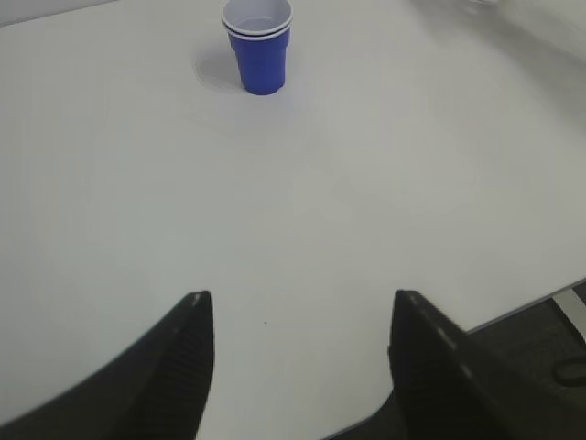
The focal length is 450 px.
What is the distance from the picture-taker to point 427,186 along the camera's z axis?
432 millimetres

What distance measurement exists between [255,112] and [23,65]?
0.297 meters

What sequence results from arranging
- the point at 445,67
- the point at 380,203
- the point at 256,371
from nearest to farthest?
1. the point at 256,371
2. the point at 380,203
3. the point at 445,67

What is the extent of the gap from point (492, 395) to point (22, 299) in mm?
399

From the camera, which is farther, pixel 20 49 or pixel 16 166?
pixel 20 49

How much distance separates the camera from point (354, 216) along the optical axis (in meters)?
0.414

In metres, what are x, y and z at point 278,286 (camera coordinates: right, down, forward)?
(-0.012, 0.068, 0.377)

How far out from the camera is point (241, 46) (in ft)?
1.494

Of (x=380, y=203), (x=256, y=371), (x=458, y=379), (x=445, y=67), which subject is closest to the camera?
(x=458, y=379)

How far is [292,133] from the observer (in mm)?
476

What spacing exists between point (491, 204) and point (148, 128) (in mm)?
354

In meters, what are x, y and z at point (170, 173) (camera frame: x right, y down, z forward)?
(-0.122, -0.031, 0.449)

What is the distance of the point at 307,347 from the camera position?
1.142 feet

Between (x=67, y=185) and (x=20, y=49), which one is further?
(x=20, y=49)

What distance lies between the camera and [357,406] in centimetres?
32.4

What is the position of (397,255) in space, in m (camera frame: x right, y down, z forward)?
(0.091, 0.043, 0.391)

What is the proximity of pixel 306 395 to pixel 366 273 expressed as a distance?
11.0 centimetres

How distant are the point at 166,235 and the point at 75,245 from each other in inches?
3.13

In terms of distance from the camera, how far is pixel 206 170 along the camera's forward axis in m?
0.450

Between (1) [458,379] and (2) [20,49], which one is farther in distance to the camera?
(2) [20,49]

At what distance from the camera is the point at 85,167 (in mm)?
456

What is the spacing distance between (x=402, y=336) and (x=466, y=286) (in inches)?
11.37

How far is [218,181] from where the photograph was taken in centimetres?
44.2
